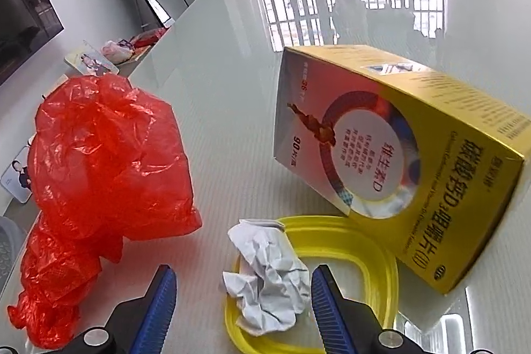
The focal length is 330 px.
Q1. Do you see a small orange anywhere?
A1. No.

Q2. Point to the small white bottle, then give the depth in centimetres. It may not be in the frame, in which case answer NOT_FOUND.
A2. NOT_FOUND

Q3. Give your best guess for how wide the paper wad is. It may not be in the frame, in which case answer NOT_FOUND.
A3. 3.5 centimeters.

